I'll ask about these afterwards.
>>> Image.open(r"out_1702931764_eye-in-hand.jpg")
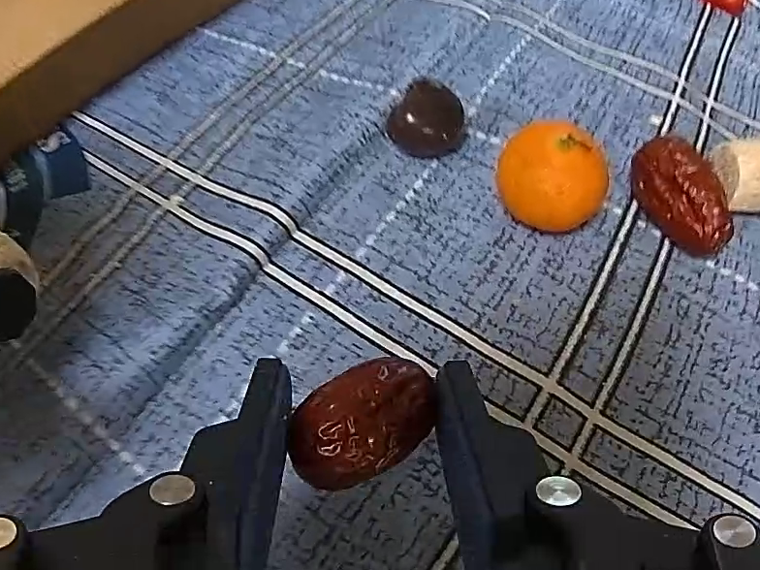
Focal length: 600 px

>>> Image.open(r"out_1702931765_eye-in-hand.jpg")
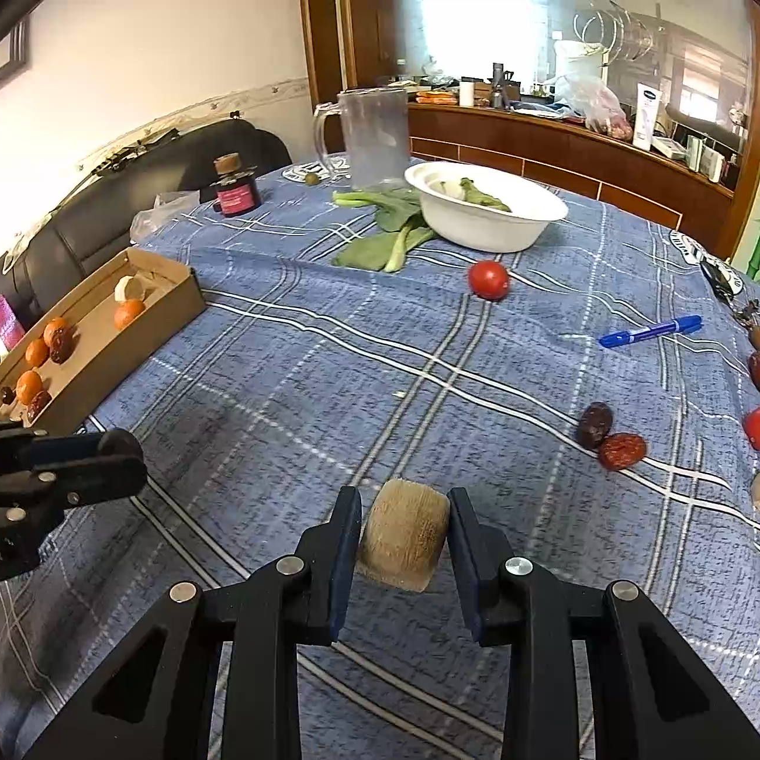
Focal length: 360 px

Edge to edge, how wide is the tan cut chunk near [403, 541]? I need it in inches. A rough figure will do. 1 in
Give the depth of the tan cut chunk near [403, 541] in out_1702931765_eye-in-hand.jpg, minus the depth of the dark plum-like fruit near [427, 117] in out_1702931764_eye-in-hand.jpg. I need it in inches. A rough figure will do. -4 in
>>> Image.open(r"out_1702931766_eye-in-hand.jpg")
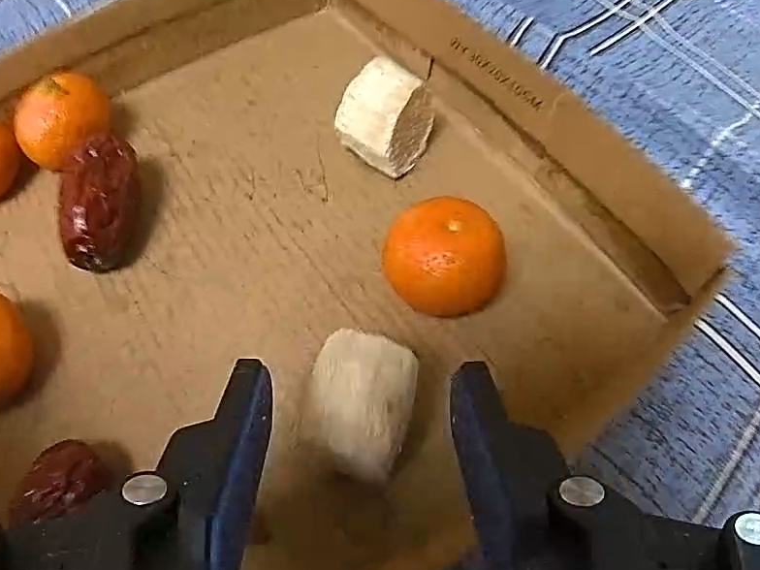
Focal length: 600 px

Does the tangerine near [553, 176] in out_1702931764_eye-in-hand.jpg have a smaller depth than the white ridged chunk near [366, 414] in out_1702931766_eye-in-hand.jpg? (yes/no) no
